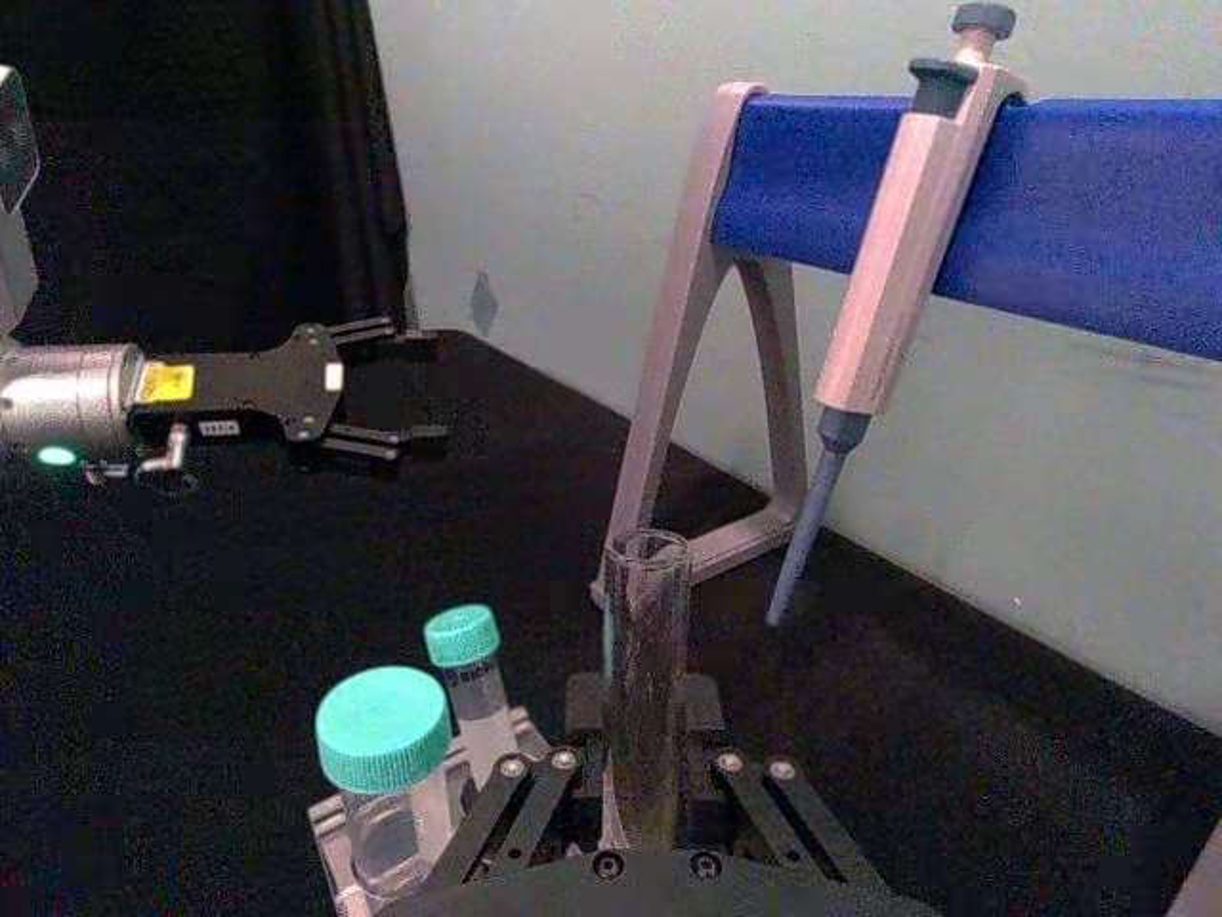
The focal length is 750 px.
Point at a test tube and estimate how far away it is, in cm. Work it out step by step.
Position in the image: (646, 562)
Edge pixels: (607, 690), (677, 690)
Span in pixels = 677 - 607 = 70 px
Actual span ≈ 1.3 cm
Depth = focal length × actual span / span in pixels = 750 × 1.3 / 70 = 13.9 cm
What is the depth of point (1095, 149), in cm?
23.0
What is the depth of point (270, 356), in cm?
39.4
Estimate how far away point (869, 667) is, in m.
0.389
